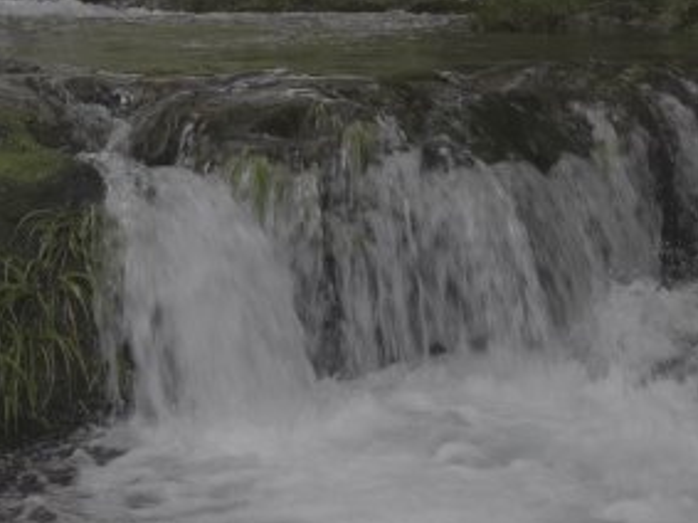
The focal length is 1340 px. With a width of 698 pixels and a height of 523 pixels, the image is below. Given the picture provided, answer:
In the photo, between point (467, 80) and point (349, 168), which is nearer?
point (349, 168)

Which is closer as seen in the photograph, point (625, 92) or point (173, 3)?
point (625, 92)

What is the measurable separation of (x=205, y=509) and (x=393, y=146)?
2.96m

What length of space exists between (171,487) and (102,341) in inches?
45.0

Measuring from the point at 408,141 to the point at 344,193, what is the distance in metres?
0.63

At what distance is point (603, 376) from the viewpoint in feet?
23.8

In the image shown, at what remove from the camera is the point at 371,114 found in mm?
8077

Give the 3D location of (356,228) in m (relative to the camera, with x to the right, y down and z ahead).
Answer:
(0.05, -0.19, 7.58)

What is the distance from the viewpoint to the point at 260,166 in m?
7.51

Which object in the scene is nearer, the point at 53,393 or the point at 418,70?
the point at 53,393

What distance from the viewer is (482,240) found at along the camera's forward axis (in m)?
7.85

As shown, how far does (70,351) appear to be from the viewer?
22.0ft

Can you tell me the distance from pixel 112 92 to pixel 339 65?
2.89 metres

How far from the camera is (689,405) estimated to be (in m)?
6.63

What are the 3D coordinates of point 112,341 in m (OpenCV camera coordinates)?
(-1.16, 0.39, 6.88)

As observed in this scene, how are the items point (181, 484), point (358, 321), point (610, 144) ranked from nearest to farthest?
1. point (181, 484)
2. point (358, 321)
3. point (610, 144)

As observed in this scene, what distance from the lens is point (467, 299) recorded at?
770 cm

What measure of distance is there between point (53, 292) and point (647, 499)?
3.11 m

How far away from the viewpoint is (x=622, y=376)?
23.5 feet

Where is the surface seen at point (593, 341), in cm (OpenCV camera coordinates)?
(141, 47, 764)

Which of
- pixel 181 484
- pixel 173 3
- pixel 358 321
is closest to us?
pixel 181 484

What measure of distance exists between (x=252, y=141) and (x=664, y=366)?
105 inches

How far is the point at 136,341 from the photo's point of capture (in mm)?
6932
